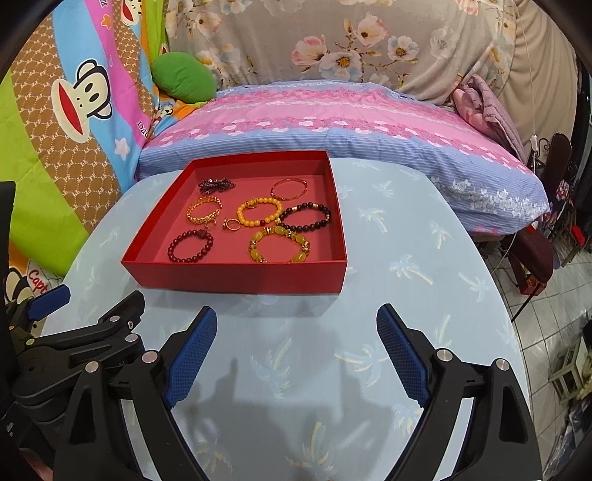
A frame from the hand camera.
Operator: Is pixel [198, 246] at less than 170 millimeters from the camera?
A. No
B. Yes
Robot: A
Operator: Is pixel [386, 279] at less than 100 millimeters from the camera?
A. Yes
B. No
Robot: B
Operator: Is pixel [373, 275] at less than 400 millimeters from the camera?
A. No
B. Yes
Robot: B
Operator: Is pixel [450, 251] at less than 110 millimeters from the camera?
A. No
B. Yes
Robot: A
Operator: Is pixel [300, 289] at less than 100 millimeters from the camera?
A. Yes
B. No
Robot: B
